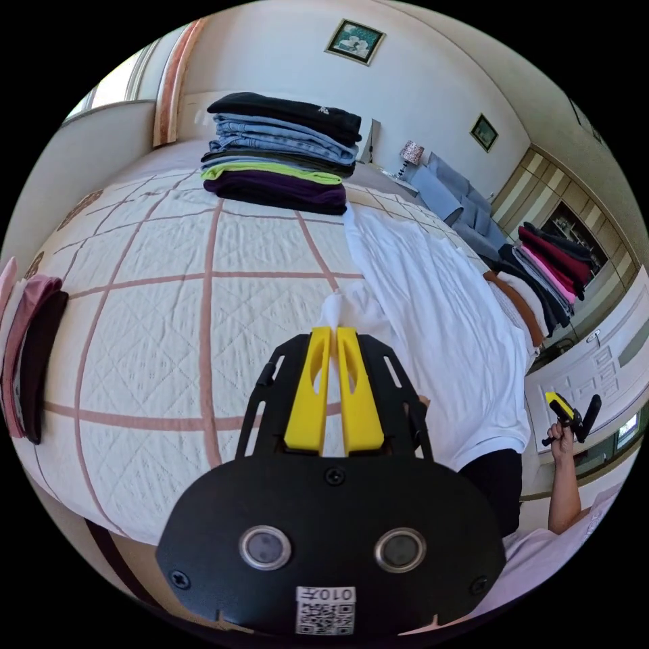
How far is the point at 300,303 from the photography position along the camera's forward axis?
8.90 inches

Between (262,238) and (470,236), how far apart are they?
2278mm

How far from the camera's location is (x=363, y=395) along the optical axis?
7.7cm

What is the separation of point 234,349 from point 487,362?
42.1 cm

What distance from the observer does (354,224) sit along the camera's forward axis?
0.398 m

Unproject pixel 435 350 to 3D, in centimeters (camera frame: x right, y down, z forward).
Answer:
(16.1, 2.9, 25.2)

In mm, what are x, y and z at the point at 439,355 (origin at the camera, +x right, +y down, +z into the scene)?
(166, 37, 249)

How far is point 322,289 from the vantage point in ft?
0.820

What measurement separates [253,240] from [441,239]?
0.654 metres

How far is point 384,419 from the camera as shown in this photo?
6.7 cm

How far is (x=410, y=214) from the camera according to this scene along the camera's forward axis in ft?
2.144

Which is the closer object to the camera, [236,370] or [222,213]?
[236,370]

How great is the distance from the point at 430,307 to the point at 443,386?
0.495 ft

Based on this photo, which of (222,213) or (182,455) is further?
(222,213)

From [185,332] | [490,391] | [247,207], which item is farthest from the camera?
[247,207]

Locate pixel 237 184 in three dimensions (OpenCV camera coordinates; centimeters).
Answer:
(-19.6, -31.9, 31.4)

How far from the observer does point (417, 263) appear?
1.287 feet

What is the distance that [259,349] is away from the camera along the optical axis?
0.589ft

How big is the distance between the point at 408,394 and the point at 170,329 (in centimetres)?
21.7

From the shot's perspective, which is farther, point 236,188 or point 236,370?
point 236,188

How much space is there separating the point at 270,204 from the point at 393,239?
297 mm

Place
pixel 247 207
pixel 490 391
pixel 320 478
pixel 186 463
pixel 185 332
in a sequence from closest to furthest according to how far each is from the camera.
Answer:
pixel 320 478 < pixel 186 463 < pixel 185 332 < pixel 490 391 < pixel 247 207

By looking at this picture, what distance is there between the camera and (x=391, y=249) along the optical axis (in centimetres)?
38.2
